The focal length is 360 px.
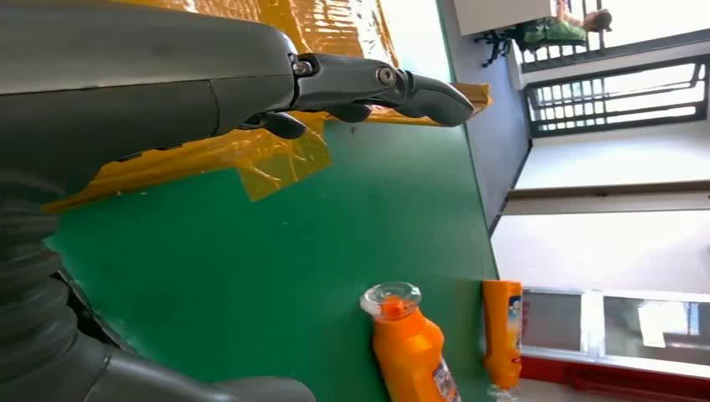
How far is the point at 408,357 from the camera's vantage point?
44.8 centimetres
